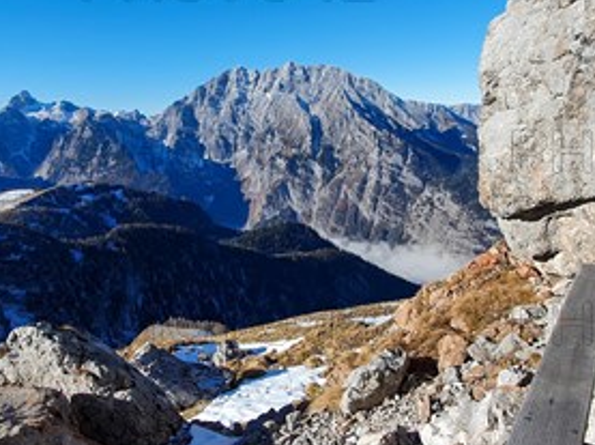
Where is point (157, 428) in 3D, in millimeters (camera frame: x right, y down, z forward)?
(-2320, 3461, 9477)

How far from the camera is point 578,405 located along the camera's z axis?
4.09 m

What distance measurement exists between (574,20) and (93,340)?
9469 mm

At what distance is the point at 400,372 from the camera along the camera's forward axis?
8797mm

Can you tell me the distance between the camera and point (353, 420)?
8.52 meters

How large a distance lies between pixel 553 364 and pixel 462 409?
2126 millimetres

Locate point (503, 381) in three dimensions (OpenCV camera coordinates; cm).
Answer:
(240, 188, 671)

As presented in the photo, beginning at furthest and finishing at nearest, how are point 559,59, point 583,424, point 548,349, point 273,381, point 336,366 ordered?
point 273,381 > point 336,366 > point 559,59 > point 548,349 > point 583,424

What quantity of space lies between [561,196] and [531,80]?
6.03ft

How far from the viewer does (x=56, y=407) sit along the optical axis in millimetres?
8009

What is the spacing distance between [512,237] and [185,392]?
28.6 feet

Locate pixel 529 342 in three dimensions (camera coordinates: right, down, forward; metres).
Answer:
(3.20, 1.69, 7.98)

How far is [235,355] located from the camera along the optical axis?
72.1ft

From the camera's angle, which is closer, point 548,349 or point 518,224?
point 548,349

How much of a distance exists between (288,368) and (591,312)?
11.0m

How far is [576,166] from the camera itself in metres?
8.60

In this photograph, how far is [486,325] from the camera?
9.19 meters

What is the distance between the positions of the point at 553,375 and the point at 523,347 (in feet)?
11.5

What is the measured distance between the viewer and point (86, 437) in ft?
27.2

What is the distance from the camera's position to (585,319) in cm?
553

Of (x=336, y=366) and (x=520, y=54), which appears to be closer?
(x=520, y=54)

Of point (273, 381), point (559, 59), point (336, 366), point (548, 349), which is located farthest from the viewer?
point (273, 381)
